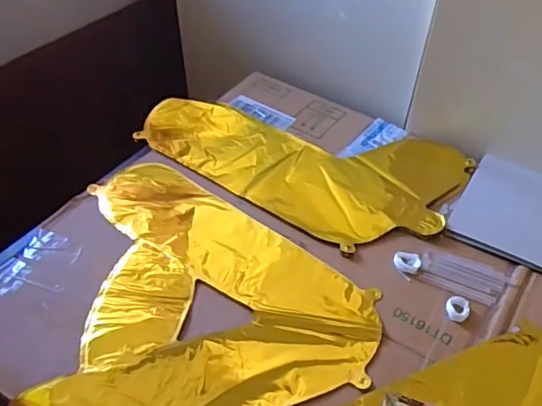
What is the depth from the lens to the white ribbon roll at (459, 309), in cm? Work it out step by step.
Opposite edges: (457, 296), (457, 323)
Real size across the line of sight ≈ 2.8 cm
Size in the image = 323 − 296 = 27 px
Focal length ≈ 530 px
Depth = focal length × real size ÷ size in the image = 530 × 2.8 ÷ 27 = 55.0 cm
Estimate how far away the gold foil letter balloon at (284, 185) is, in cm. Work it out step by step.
Opposite edges: (134, 135), (453, 190)
Real size across the line of sight ≈ 43.1 cm
Size in the image = √((453 − 134)² + (190 − 135)²) = 324 px
Depth = focal length × real size ÷ size in the image = 530 × 43.1 ÷ 324 = 70.5 cm
